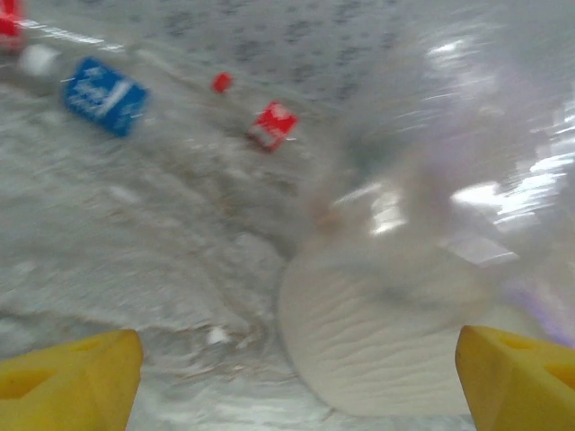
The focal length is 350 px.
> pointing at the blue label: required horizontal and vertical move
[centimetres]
Left by 20.0cm, up by 3.0cm
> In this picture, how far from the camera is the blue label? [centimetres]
35.7cm
